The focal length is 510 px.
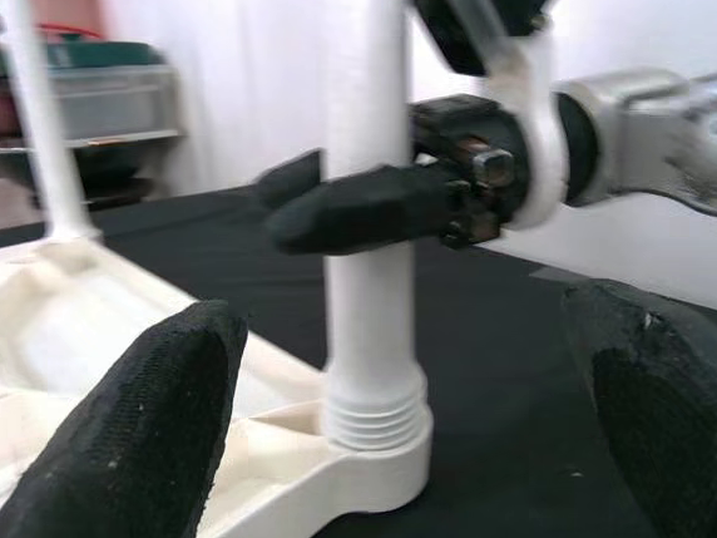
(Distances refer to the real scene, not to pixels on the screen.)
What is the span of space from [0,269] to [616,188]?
0.53 m

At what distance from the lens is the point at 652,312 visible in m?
0.08

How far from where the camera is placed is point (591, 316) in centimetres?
8.8

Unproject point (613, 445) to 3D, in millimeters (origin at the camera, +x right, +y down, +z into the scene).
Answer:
(41, 28, 81)

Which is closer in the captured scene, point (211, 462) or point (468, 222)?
point (211, 462)

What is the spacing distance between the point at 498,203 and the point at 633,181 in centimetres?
8.1

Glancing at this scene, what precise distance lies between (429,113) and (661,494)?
6.72 inches

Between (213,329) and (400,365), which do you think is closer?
(213,329)

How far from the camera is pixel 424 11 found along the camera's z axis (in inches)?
7.59

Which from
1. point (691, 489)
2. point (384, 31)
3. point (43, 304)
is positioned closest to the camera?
point (691, 489)

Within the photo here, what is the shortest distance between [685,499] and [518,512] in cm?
19.3

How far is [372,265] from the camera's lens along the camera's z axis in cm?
22.1

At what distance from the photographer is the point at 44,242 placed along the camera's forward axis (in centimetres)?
58.6

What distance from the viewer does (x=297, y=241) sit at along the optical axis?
16.7 cm

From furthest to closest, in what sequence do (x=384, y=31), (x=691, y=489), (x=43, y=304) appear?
1. (x=43, y=304)
2. (x=384, y=31)
3. (x=691, y=489)

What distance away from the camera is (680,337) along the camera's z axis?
6.9 cm

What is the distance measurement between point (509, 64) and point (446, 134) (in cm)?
3.7

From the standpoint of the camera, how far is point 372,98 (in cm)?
19.8

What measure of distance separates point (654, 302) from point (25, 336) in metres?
0.44

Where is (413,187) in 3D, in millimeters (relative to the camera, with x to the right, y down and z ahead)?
(20, -29, 180)

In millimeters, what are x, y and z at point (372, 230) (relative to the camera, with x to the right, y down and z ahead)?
(5, -13, 176)

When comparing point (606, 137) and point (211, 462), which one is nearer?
point (211, 462)

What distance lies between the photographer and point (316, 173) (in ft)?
0.74
